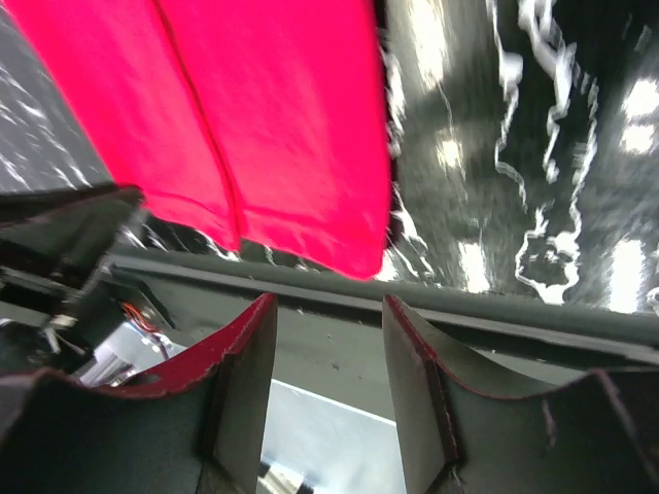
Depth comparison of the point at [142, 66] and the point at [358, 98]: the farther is the point at [142, 66].
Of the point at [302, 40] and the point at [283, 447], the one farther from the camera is the point at [283, 447].
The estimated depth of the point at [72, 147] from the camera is 0.31 m.
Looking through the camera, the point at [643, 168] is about 0.12 m away.
